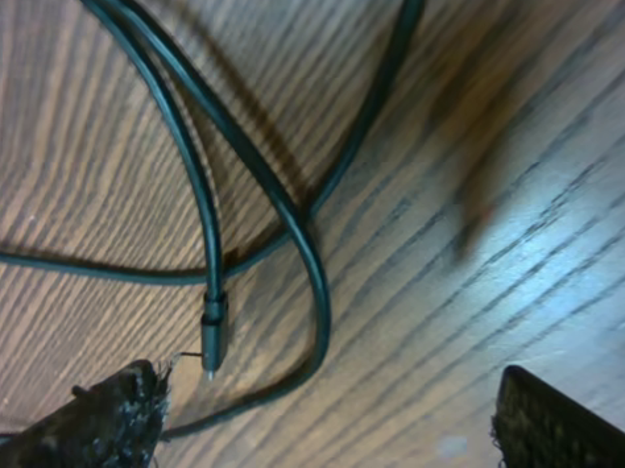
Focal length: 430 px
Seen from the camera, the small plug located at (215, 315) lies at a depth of 5 in.
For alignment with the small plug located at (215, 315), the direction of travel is left.
